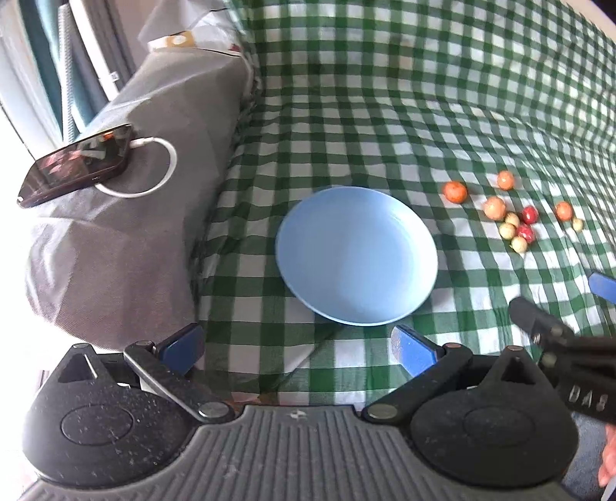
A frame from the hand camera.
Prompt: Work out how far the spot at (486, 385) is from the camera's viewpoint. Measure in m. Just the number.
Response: 0.061

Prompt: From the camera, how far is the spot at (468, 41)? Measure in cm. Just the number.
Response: 43.7

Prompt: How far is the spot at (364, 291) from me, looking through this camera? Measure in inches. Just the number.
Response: 12.9

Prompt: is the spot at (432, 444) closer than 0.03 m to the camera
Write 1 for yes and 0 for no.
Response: 0

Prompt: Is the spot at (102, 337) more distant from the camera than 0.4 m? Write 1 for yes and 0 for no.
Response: 0

